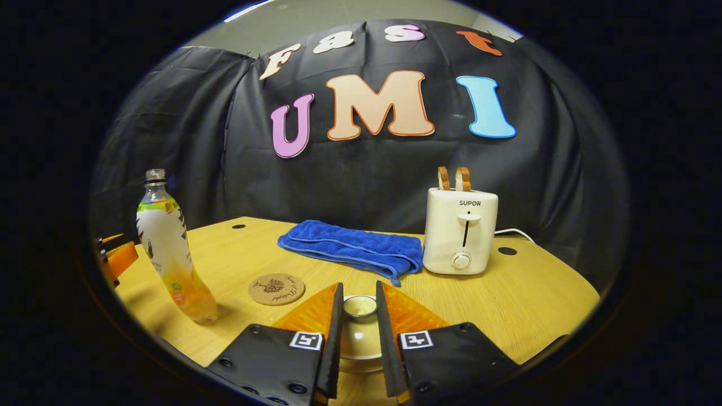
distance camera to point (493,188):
495mm
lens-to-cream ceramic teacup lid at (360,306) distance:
121mm
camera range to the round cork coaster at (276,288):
251mm
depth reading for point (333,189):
755mm
